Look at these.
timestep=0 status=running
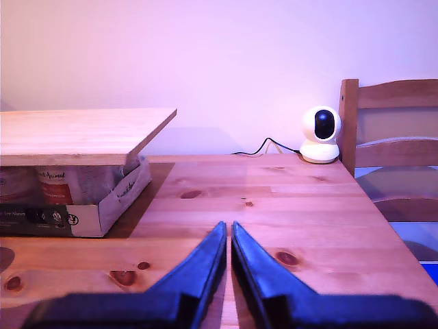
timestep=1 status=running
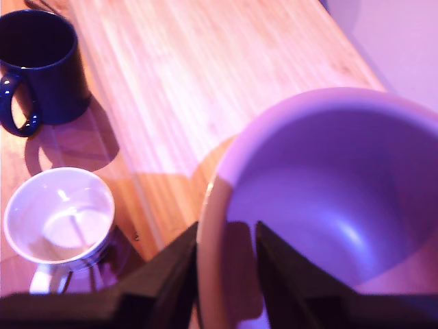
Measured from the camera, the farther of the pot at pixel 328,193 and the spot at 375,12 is the spot at 375,12.
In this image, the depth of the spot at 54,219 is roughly 32.6 cm.
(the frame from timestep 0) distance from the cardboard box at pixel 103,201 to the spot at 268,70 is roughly 44.9 cm
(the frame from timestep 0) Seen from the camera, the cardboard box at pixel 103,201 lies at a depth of 46.8 cm.
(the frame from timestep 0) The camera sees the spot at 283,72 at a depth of 69.8 cm.
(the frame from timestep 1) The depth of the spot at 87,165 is 37.4 cm.
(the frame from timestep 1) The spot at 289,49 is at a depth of 34.6 cm.
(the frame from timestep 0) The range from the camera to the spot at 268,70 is 69.7 cm.
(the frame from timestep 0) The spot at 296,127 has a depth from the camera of 74.5 cm.
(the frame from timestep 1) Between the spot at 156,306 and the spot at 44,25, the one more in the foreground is the spot at 156,306.
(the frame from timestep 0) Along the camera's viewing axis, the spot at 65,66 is 69.9 cm out.
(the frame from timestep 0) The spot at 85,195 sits 46.1 cm from the camera.
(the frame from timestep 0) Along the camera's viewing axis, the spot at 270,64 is 69.2 cm out.
